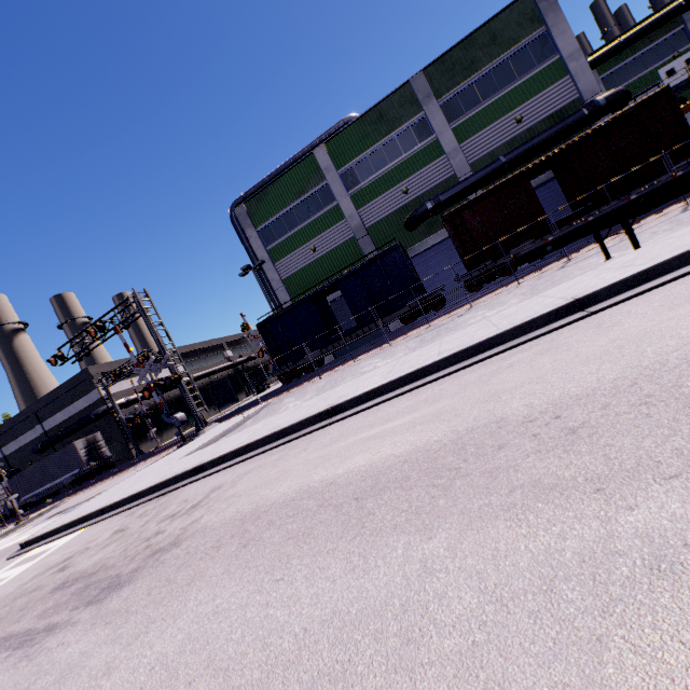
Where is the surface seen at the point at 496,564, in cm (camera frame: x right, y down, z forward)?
(80, 116, 182)

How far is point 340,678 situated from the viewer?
64.3 inches

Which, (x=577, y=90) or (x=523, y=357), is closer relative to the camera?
(x=523, y=357)

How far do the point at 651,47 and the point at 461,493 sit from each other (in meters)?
49.1

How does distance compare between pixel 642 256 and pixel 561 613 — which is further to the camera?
pixel 642 256

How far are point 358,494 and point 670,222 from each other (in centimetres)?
1501

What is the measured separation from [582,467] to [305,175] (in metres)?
28.4

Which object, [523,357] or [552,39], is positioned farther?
[552,39]

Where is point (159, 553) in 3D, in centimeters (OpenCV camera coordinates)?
(-249, 279, 461)

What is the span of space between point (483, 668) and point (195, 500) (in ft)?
20.7

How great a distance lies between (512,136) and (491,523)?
26.8 m

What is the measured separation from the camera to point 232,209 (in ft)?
97.0

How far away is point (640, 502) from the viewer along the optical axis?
1.75 metres

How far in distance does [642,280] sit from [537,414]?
4124 millimetres

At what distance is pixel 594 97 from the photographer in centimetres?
2064

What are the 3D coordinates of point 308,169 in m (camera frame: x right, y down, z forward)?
(-2.77, -13.43, 26.44)

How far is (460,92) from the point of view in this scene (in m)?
22.9

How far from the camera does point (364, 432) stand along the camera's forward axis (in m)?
5.35

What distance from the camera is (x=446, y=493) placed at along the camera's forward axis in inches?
106

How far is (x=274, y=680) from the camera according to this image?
1.80 metres

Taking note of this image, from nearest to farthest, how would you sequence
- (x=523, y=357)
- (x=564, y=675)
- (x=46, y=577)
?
(x=564, y=675) → (x=523, y=357) → (x=46, y=577)

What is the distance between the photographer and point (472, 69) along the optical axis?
22.4 metres

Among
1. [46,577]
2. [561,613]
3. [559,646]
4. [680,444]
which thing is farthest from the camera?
[46,577]
